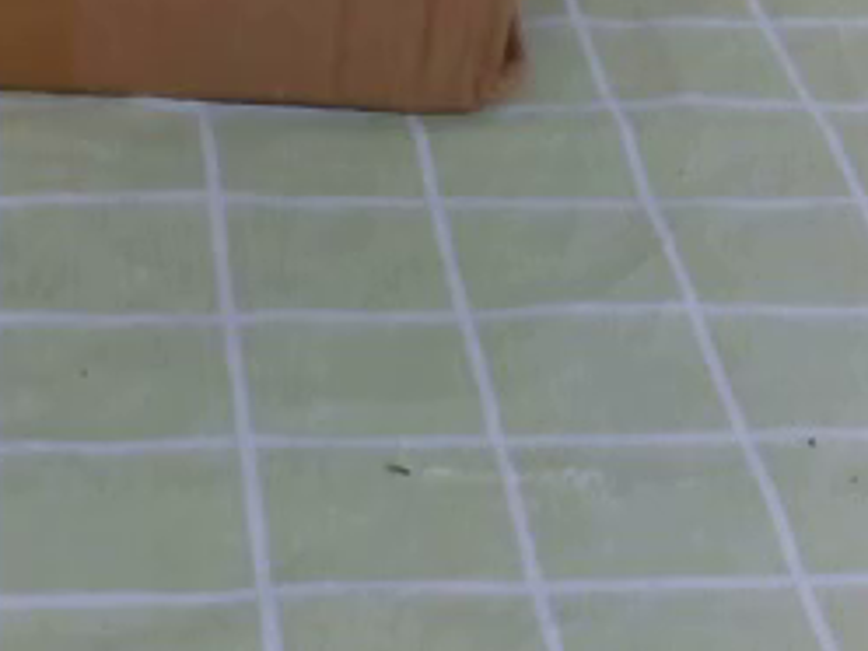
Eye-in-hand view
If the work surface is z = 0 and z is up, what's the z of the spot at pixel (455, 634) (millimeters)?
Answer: It's 0 millimeters up.
